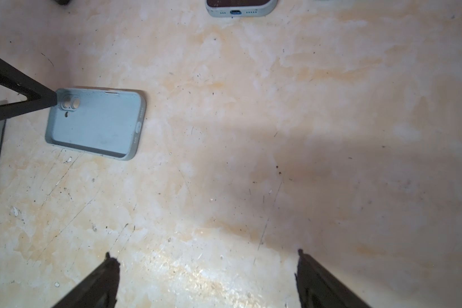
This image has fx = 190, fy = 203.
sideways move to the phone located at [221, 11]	right 18 millimeters
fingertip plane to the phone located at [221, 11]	177 millimeters
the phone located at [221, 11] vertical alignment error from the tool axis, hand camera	up 132 millimeters
